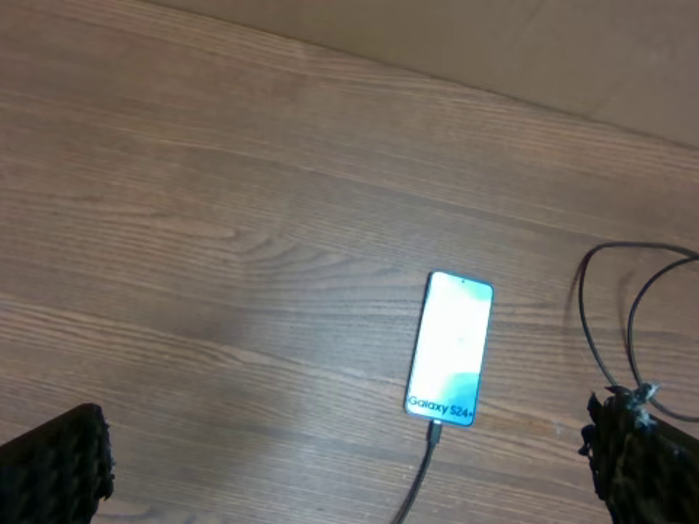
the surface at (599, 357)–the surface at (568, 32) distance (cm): 36.0
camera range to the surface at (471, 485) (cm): 49.3
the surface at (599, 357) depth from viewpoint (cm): 54.8
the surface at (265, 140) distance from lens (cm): 54.3
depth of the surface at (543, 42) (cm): 52.1
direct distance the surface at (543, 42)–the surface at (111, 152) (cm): 48.9
